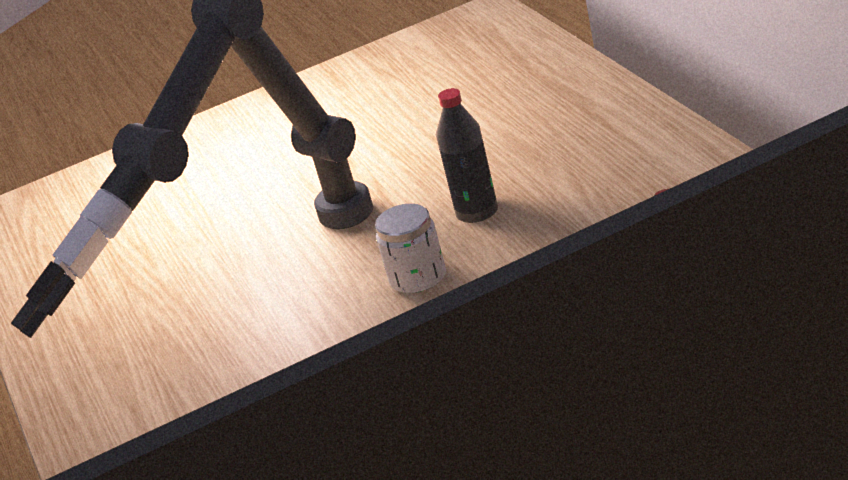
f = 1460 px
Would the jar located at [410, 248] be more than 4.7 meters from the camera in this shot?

no

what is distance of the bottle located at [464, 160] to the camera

The depth is 1.98 meters.

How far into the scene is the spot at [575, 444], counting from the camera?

Looks like 1.09 meters.

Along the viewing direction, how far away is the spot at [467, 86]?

2.37 meters from the camera.

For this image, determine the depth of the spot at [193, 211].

Estimated at 2.23 meters.

